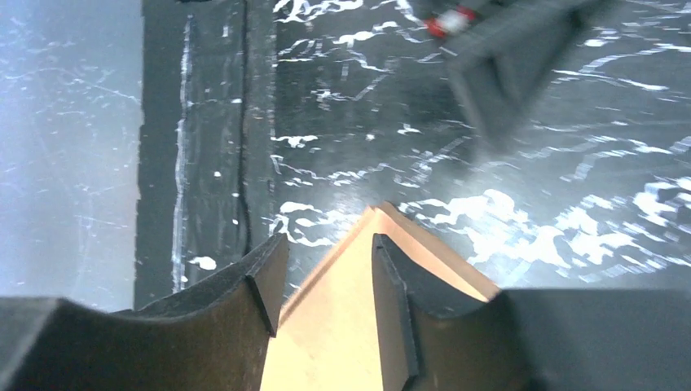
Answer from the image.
[INFO] 3D dist the spot at pixel x=90, y=208 to the spot at pixel x=67, y=177: 50 millimetres
[INFO] farther from camera (the spot at pixel x=363, y=140 vs the spot at pixel x=63, y=82): the spot at pixel x=63, y=82
[INFO] lens-to-spot at pixel x=90, y=208 distance: 391 millimetres
[INFO] the spot at pixel x=300, y=109 depth estimate: 342 millimetres
